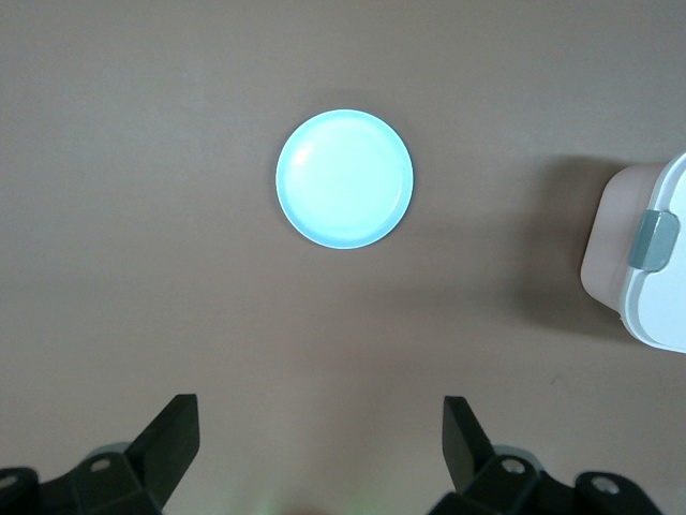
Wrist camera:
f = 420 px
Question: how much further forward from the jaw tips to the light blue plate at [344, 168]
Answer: around 423 mm

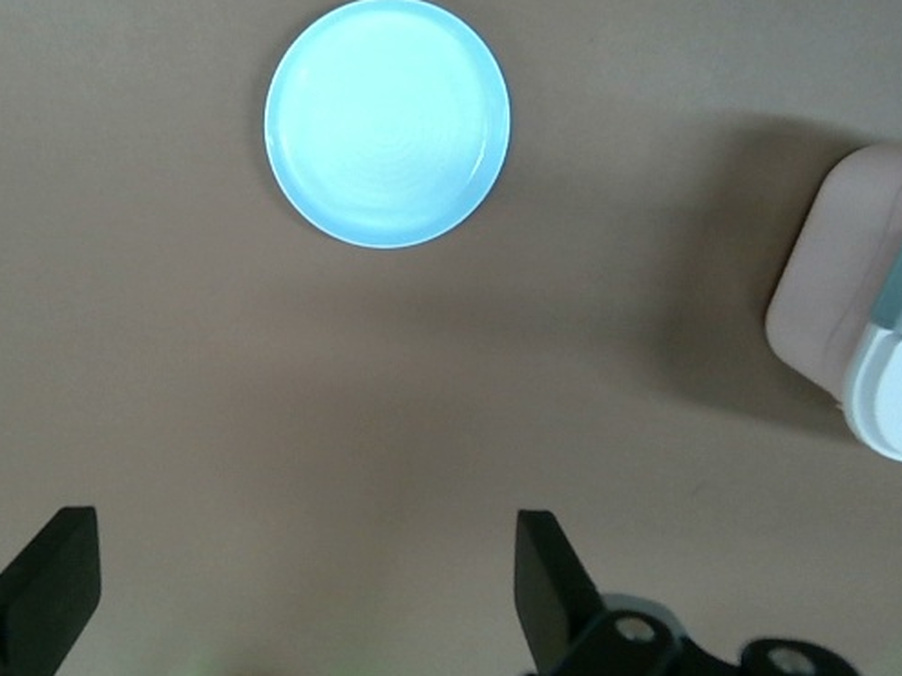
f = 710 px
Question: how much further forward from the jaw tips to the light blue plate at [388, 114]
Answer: around 395 mm

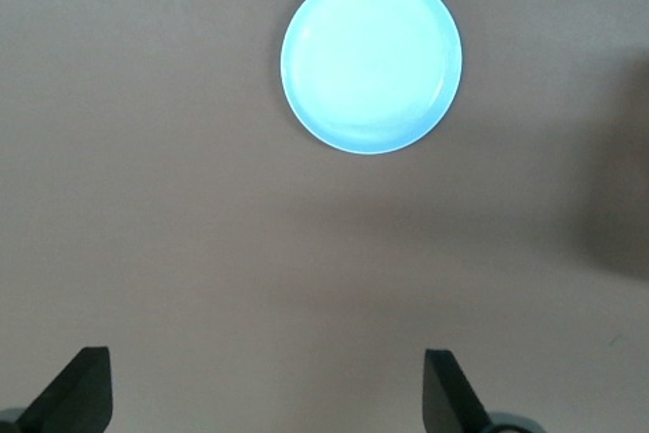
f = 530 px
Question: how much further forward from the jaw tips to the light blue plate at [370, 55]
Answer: around 405 mm

